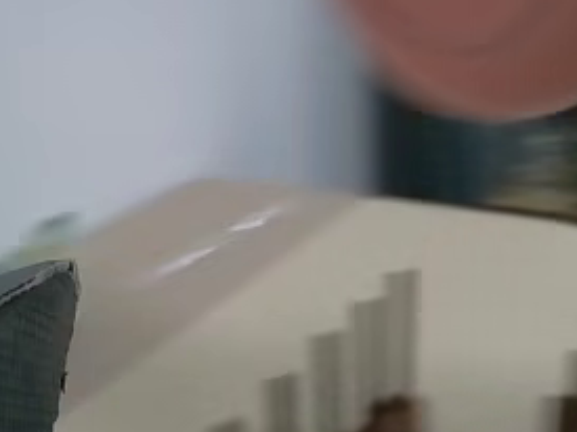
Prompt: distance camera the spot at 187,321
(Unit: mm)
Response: 579 mm.

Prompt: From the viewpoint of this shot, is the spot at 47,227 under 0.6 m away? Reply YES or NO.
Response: NO.

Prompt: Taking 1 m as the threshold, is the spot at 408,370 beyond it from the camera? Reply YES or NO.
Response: NO.

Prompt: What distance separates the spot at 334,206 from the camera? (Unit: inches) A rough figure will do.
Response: 31 in.

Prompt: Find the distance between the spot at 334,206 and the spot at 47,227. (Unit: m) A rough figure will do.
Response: 0.27 m.

